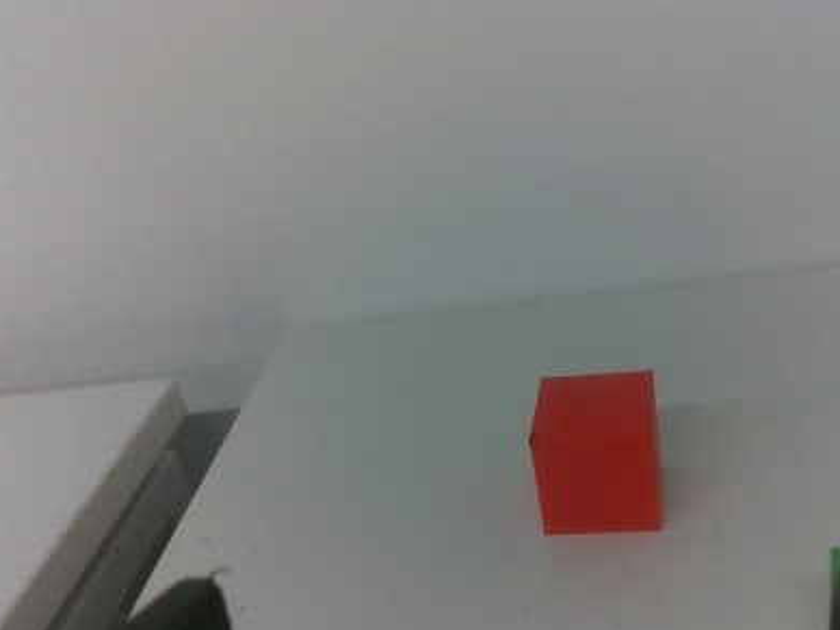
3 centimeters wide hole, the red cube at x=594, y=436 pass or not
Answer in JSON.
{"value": false}

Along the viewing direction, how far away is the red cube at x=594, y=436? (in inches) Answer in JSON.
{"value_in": 15.2}

